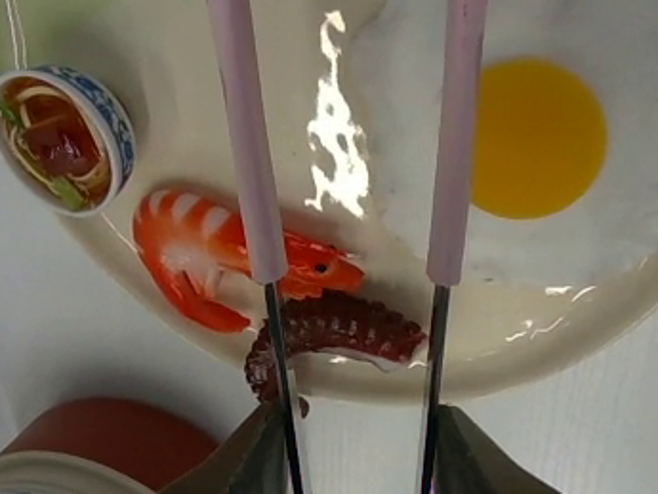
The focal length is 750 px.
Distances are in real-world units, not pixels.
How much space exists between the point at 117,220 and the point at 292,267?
0.067 m

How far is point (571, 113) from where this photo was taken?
0.173 m

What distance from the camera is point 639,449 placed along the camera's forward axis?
0.227 metres

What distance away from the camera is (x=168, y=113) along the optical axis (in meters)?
0.218

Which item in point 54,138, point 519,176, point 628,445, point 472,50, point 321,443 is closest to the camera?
point 472,50

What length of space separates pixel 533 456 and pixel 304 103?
13.7cm

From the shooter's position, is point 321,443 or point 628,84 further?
point 321,443

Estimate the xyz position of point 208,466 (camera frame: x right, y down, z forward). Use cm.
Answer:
(-1.7, 3.2, 10.7)

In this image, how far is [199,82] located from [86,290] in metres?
0.100

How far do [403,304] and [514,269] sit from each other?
3.5cm

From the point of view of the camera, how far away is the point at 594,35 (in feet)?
0.547

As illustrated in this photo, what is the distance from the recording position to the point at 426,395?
22.6cm

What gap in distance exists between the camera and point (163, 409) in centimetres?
28.8

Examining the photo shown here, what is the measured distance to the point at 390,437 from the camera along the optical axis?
258 millimetres

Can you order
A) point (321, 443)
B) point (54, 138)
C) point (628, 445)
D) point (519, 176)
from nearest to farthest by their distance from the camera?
point (519, 176) → point (54, 138) → point (628, 445) → point (321, 443)

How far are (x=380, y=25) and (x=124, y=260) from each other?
11.6 cm

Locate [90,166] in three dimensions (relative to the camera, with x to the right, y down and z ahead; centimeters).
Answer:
(-6.5, -2.1, 21.0)

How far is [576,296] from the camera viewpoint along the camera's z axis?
20.1 centimetres

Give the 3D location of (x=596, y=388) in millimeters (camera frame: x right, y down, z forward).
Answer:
(82, 43, 222)

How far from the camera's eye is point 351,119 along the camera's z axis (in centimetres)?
19.8

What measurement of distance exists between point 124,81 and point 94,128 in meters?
0.022

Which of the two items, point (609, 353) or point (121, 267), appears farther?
point (121, 267)

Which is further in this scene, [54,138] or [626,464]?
[626,464]
